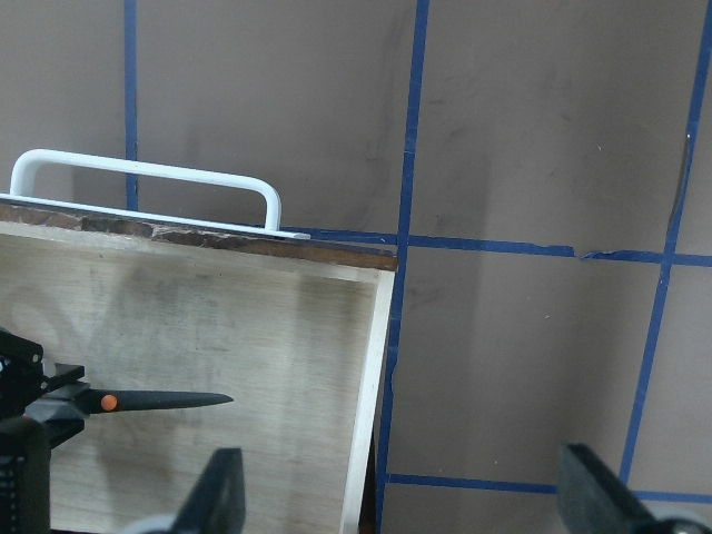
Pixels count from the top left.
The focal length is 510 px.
[request] If the end effector wanted to touch the handle at column 26, row 167, how should it shift along each of its own axes?
(A) left by 21 cm, then down by 10 cm, then forward by 16 cm (B) right by 21 cm, then down by 10 cm, then forward by 16 cm (C) right by 21 cm, then up by 10 cm, then forward by 16 cm (D) left by 21 cm, then up by 10 cm, then forward by 16 cm
[reply] (D)
